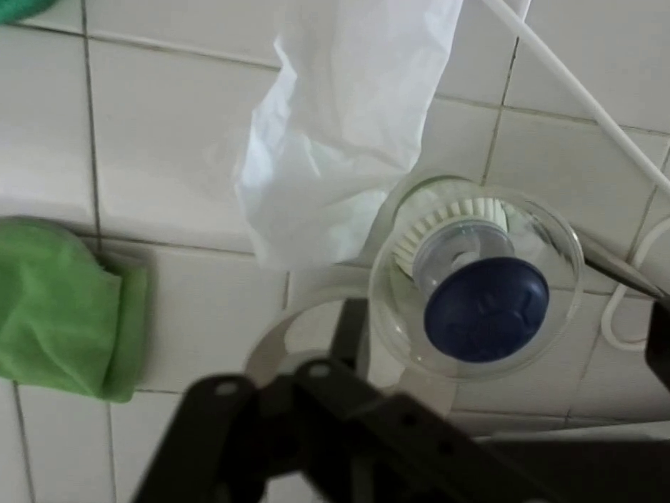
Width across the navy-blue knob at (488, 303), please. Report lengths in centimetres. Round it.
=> Something like 6 centimetres.
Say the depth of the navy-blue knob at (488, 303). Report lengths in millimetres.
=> Estimated at 224 millimetres.
